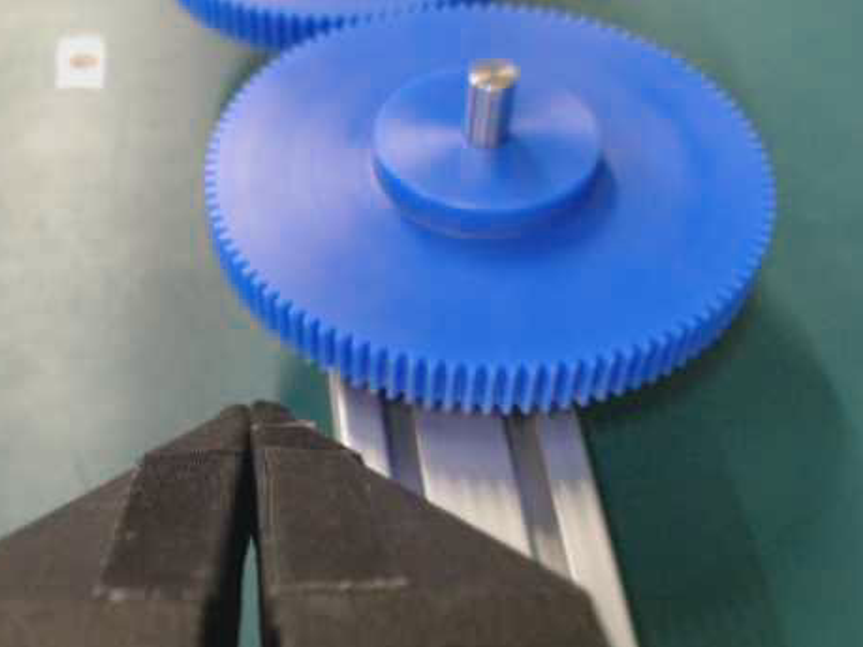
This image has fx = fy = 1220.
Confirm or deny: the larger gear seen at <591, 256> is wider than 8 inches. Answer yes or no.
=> No.
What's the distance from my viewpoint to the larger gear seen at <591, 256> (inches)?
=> 12.1
